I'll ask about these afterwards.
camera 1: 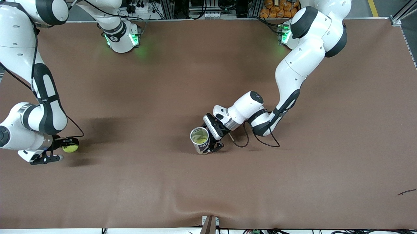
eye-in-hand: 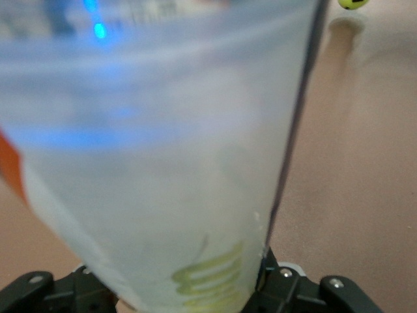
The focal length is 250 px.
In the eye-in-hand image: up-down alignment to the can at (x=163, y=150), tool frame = up 6.9 cm
